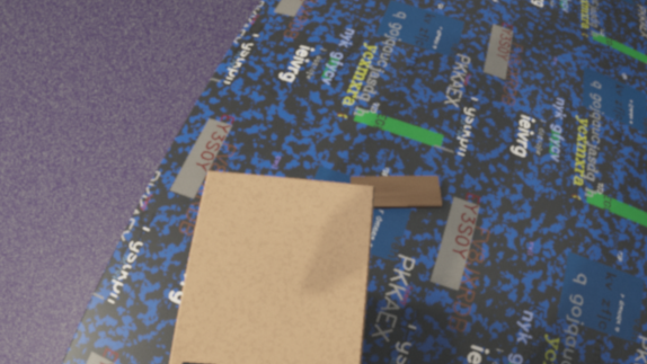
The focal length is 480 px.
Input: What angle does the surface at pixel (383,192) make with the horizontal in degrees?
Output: 0 degrees.
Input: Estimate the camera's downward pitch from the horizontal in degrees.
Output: 62 degrees.
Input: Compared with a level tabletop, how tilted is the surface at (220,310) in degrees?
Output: 0 degrees.
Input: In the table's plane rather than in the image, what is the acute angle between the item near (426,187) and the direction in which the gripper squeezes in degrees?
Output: 3 degrees.
